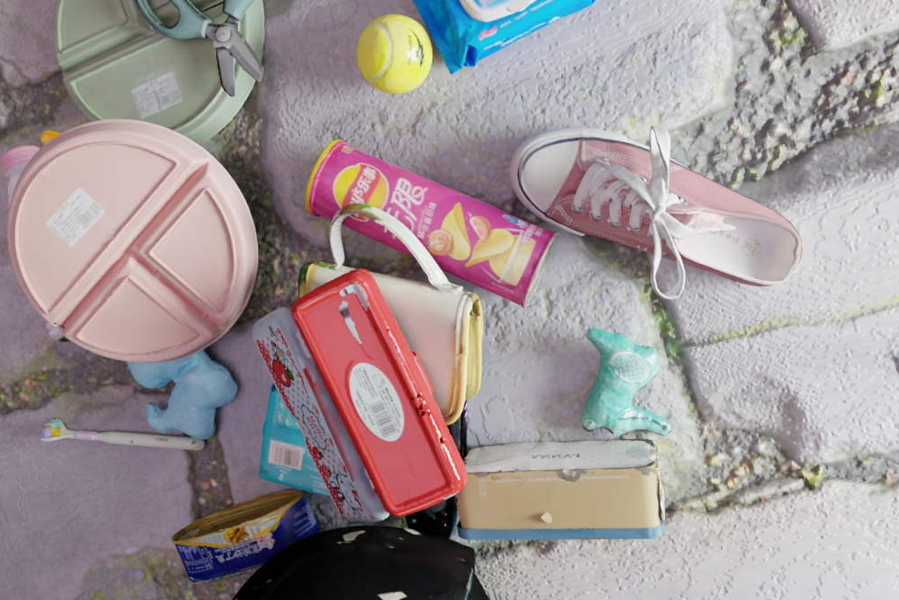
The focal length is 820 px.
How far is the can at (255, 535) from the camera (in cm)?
79.6
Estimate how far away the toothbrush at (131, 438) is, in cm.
85.7
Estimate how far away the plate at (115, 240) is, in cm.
73.5
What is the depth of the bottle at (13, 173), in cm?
82.9
